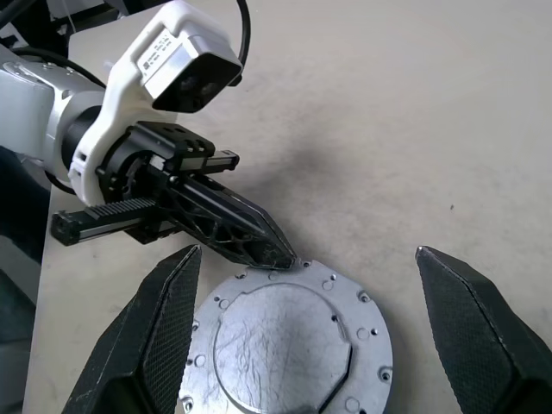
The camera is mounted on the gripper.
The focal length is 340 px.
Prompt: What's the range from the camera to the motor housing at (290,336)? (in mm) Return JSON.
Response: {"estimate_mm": 141}

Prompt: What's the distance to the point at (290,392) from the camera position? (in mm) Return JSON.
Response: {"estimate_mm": 129}

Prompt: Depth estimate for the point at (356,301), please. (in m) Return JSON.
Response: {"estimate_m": 0.151}

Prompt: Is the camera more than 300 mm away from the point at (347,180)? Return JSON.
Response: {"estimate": false}

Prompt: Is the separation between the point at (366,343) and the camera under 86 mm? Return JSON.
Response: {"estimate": false}

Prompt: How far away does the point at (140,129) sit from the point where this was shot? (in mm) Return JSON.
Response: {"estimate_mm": 163}

